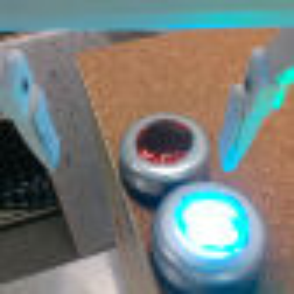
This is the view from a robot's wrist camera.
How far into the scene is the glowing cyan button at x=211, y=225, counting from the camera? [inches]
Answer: 8.3 in
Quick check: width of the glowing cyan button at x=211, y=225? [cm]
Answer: 4.0 cm
